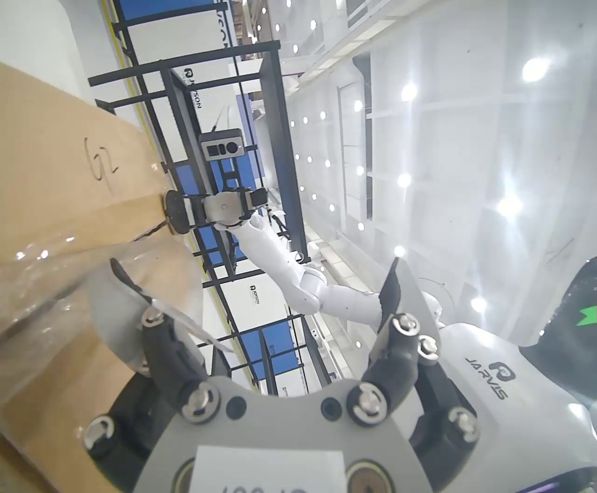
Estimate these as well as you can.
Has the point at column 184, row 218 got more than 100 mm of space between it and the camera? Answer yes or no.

yes

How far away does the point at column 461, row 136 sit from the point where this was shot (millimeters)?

3566 mm

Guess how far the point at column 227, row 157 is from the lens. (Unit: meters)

0.349 m

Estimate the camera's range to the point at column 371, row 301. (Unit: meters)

0.590 m

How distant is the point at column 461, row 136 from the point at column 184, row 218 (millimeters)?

4876 mm

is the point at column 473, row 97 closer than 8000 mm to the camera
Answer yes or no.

yes

